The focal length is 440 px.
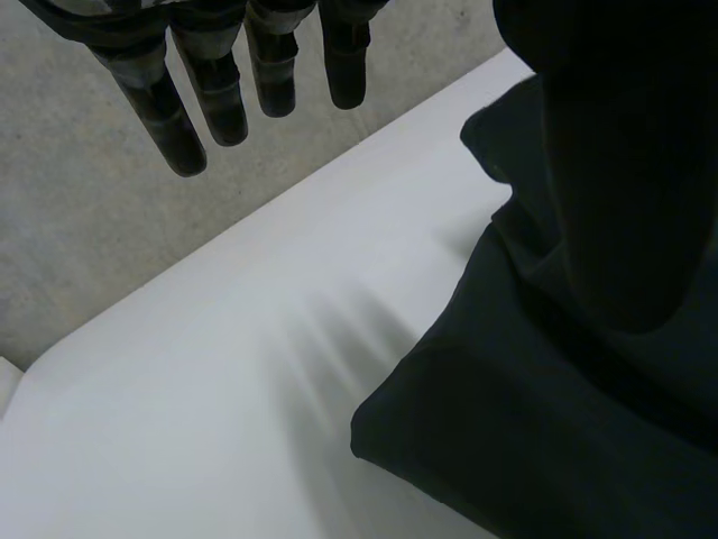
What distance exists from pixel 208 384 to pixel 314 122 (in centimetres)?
40.1

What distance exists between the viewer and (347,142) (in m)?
0.643

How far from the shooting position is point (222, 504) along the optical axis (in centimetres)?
26.2

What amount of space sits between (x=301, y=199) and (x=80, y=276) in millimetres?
307

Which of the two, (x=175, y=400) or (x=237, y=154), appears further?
(x=237, y=154)

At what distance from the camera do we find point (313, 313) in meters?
0.366

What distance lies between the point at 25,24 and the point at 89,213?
8.17 inches

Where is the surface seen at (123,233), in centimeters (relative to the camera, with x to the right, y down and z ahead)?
(-30.8, -5.3, 57.2)

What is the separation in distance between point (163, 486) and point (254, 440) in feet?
0.235

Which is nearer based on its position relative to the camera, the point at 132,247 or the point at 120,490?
the point at 120,490

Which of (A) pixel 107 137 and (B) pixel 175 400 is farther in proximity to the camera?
(A) pixel 107 137

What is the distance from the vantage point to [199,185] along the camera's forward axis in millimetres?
587

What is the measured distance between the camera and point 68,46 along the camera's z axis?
48.0cm

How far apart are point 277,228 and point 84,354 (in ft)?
0.888

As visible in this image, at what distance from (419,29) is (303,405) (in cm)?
56.2

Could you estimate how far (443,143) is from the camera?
20.10 inches

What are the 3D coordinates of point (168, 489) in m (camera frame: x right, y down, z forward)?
(-0.127, 0.144, 0.291)

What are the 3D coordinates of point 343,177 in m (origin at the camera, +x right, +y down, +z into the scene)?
(-0.021, -0.123, 0.570)

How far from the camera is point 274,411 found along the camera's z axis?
0.988 feet

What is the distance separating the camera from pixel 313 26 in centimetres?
56.8

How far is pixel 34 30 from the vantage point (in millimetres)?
465
